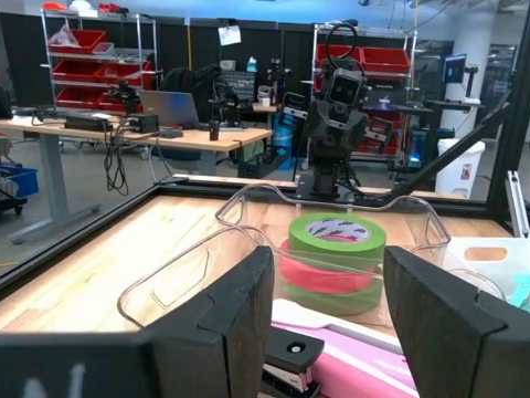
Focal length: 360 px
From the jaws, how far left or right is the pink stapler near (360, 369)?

right 4.0 centimetres

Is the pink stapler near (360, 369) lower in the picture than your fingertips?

yep

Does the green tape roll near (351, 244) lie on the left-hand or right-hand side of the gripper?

right

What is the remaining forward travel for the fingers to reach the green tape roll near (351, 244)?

about 26.9 centimetres

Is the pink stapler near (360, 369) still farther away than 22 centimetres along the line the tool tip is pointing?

nope

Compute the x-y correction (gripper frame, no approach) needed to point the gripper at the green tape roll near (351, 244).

right 4.9 centimetres; down 12.9 centimetres

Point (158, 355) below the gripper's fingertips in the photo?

yep

